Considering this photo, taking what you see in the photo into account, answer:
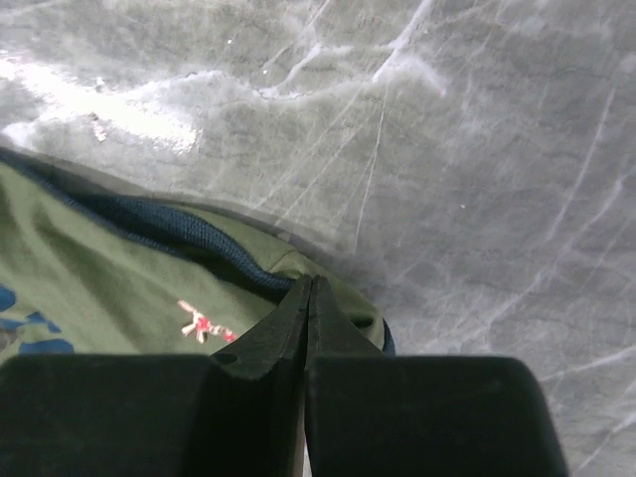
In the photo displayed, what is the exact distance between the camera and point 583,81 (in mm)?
120

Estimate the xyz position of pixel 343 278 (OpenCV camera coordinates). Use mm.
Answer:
(7, 18, 164)

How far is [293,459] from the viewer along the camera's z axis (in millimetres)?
77

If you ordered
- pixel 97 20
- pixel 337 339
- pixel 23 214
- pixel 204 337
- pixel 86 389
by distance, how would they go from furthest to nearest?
1. pixel 204 337
2. pixel 23 214
3. pixel 97 20
4. pixel 337 339
5. pixel 86 389

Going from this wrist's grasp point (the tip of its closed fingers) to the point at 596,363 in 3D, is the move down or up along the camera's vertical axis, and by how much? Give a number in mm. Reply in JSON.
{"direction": "down", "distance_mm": 42}

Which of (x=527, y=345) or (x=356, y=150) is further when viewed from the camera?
(x=527, y=345)

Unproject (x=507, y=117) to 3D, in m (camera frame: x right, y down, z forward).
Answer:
(0.059, -0.039, 0.127)

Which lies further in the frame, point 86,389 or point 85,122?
point 85,122

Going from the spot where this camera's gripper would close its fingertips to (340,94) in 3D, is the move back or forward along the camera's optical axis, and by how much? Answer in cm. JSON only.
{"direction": "back", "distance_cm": 2.4}

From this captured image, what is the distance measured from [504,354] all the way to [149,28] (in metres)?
0.194

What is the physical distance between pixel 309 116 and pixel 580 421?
0.214 metres

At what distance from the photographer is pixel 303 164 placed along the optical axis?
0.139 metres

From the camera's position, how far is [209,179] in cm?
14.3

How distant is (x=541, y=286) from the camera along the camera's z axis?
0.162 meters

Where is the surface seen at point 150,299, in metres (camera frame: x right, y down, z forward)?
(-0.075, 0.027, 0.166)

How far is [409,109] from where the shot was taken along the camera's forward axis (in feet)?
0.417

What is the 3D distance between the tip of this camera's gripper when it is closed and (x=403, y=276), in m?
0.040

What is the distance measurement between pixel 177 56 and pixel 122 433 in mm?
120

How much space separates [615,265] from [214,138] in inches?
6.42

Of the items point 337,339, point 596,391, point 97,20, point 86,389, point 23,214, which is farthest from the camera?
point 596,391

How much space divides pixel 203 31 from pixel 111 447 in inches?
4.72

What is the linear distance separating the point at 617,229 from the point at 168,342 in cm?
19.1

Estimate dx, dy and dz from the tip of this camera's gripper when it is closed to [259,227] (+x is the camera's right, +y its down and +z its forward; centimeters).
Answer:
(-2.1, -2.2, 0.4)

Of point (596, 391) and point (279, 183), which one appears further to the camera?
point (596, 391)

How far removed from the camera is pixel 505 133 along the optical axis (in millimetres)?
130

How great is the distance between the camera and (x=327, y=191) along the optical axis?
144mm

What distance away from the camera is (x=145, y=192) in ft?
0.483
